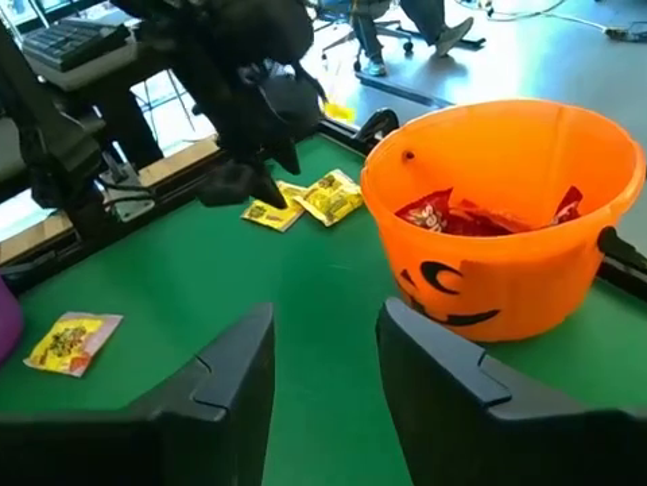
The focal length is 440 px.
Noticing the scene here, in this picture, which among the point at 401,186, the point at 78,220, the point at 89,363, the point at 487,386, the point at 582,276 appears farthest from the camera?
the point at 78,220

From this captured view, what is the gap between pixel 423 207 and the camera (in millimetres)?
396

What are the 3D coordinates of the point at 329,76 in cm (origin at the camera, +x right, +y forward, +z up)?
(3.8, 327.3, 124.2)

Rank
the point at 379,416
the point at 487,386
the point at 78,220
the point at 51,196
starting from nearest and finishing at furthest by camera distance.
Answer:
the point at 487,386, the point at 379,416, the point at 51,196, the point at 78,220

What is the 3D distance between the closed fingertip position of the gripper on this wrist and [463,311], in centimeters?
23.3

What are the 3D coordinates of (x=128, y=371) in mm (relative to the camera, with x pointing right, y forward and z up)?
(-193, 416, -127)

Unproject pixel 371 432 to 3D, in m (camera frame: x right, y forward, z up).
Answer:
(0.035, 0.327, -0.140)

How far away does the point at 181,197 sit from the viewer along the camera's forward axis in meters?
0.627

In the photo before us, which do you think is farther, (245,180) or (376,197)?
(245,180)

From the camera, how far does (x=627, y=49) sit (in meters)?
2.491

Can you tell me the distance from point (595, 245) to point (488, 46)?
10.326 ft

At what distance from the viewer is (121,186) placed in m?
0.640

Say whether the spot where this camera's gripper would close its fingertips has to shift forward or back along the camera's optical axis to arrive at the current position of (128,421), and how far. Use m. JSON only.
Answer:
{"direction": "back", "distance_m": 0.076}

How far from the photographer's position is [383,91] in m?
2.851

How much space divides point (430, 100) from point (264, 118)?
2.387m

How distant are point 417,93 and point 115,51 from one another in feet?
7.097

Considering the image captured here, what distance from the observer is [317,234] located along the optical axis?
0.513 m

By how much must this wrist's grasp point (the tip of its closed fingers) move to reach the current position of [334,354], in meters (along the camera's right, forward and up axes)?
(0.008, 0.275, -0.079)

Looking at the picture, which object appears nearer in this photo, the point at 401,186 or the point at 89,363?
the point at 401,186

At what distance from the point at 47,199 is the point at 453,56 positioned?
9.884 ft

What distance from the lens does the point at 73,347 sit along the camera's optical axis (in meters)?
0.446

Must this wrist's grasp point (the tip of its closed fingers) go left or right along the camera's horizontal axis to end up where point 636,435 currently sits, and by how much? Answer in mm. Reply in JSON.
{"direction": "right", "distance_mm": 24}

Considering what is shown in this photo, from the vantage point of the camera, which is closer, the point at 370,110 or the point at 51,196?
the point at 51,196

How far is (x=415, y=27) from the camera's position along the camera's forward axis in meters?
3.131

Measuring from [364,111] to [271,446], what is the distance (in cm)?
255.1

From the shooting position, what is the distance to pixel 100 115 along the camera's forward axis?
855 mm

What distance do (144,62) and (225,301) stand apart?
24.95 inches
